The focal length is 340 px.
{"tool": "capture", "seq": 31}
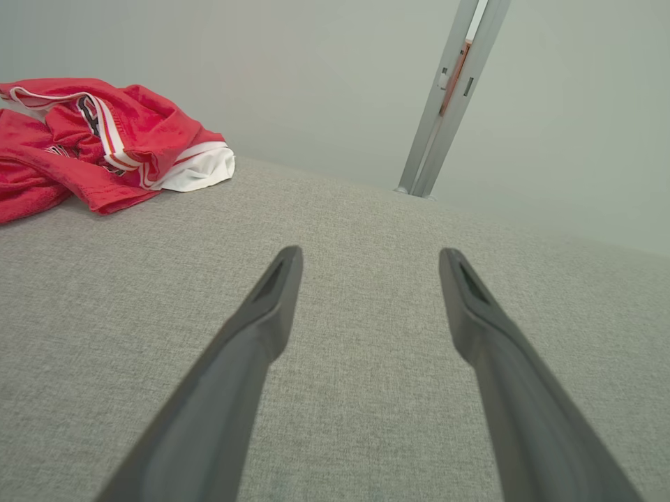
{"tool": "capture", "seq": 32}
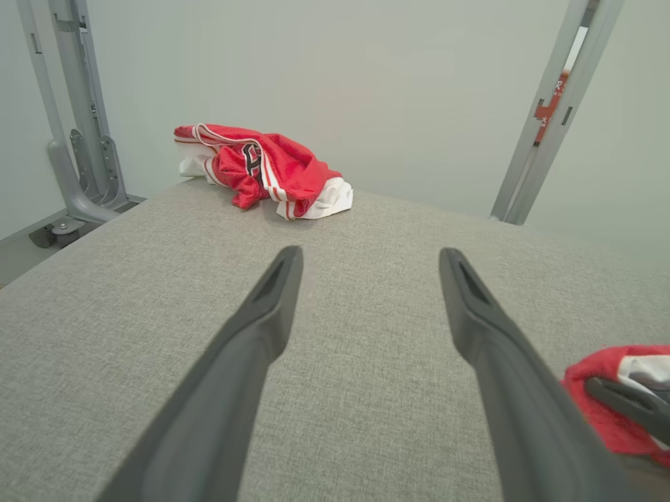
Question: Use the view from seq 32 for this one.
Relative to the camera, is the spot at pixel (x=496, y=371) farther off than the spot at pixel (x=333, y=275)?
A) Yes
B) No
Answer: B

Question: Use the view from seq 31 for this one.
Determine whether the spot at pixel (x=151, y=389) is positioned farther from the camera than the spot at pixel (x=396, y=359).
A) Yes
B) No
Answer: B

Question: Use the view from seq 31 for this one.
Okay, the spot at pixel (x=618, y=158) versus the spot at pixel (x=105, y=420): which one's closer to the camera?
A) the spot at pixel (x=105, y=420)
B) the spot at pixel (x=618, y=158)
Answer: A

